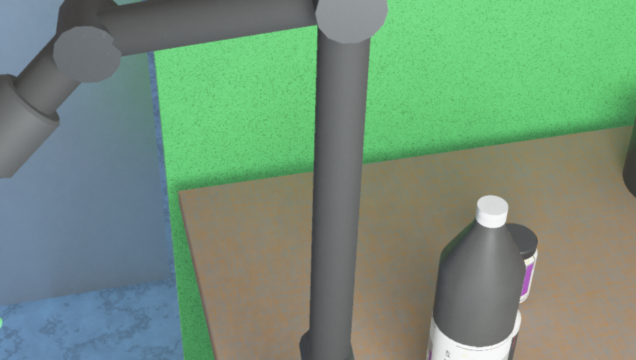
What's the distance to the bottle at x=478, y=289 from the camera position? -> Its depth is about 0.98 m.
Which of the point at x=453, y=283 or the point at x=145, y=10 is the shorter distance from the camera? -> The point at x=145, y=10 sits closer.
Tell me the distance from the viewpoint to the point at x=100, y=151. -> It's roughly 2.33 m from the lens.
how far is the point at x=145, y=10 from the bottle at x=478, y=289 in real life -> Around 0.43 m.
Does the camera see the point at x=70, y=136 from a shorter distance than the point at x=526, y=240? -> No.
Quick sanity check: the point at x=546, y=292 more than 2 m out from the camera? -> No.
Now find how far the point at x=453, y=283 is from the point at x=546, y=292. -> About 0.36 m.
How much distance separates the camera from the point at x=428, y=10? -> 1.44 m or so.
